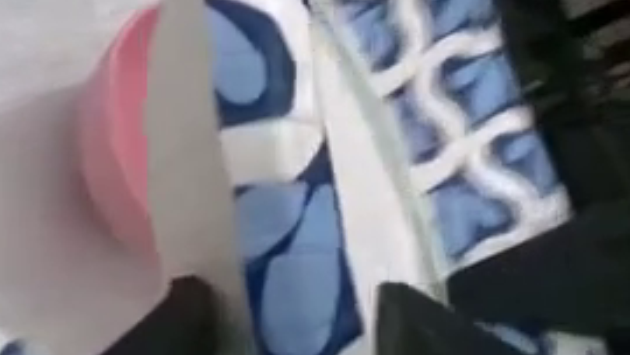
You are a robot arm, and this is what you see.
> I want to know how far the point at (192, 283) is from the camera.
I'd estimate 10.6 cm.
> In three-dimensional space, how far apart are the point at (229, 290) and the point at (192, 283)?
About 0.6 cm, straight-line.
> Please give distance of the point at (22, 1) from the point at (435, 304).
Best guess: 38.6 cm.
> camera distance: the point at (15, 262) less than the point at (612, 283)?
No
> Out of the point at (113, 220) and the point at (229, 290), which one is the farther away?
The point at (113, 220) is the more distant one.
